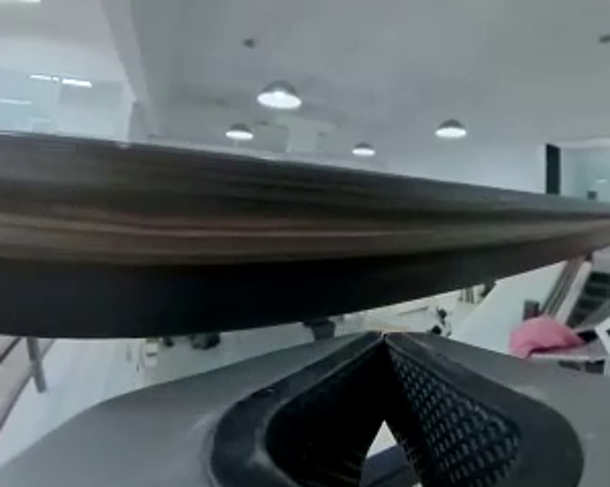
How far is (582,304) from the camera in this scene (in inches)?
143.37

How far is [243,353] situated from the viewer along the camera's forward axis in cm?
765.4

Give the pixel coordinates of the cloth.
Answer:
(543, 335)

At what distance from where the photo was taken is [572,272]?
12.042ft

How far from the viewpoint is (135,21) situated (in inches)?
76.89

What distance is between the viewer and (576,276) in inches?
145.52

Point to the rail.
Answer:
(127, 225)

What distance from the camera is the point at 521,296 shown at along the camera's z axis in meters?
3.204
